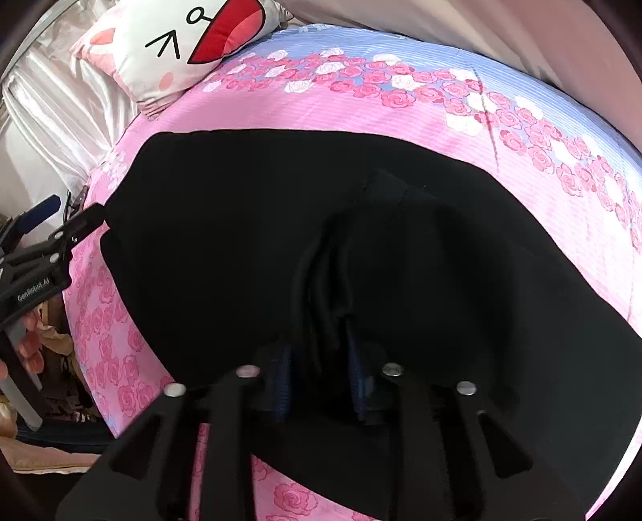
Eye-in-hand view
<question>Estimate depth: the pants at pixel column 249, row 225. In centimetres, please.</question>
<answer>16.2</answer>
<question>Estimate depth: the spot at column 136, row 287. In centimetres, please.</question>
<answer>17.9</answer>
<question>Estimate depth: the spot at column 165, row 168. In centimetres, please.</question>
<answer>20.4</answer>
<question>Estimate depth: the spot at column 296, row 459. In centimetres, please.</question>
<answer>10.7</answer>
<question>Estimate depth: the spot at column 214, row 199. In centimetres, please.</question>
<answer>17.6</answer>
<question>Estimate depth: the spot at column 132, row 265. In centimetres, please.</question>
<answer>18.5</answer>
